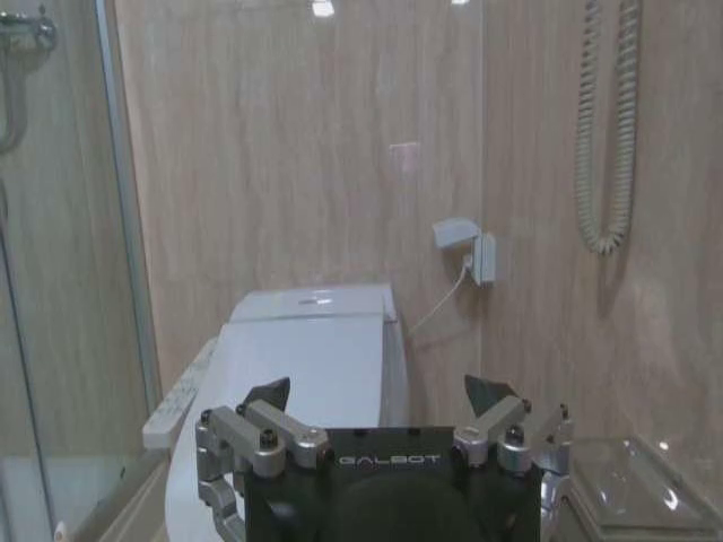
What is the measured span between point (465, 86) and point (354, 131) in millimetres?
339

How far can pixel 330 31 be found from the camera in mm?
1060

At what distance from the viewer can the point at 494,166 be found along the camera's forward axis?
3.120 ft

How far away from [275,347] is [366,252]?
0.44 metres

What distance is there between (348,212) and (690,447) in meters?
0.91

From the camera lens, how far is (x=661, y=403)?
386 millimetres

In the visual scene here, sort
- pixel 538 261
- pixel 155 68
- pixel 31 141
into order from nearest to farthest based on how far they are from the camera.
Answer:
pixel 538 261
pixel 31 141
pixel 155 68

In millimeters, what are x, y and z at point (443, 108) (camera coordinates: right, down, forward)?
(236, -368, 1071)

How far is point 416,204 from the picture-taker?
111.4cm

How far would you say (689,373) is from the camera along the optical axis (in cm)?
34.9

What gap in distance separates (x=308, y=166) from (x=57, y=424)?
0.83 meters

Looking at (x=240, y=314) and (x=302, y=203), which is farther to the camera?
(x=302, y=203)

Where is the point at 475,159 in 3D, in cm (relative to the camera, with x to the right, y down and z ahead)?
(33.2, -25.9, 108.0)

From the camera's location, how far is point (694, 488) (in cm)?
34.5

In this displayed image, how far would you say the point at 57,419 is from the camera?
92.1cm

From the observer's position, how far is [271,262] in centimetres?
117.0

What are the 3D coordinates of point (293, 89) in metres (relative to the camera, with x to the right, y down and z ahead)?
(-0.206, -0.415, 1.086)

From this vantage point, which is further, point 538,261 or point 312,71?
point 312,71

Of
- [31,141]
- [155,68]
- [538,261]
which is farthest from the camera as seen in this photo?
[155,68]

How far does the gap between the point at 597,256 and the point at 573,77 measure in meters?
0.21

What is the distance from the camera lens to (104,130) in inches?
43.02

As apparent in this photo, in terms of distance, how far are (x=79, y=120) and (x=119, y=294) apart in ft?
1.31

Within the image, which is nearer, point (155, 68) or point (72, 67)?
point (72, 67)
